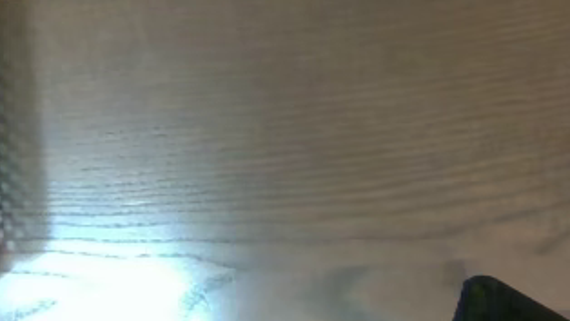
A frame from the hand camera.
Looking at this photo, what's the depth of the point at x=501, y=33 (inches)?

About 14 in.

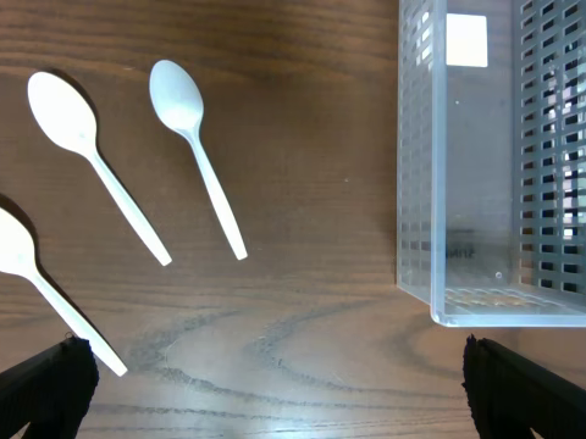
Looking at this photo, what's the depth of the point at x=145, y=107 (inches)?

About 12 in.

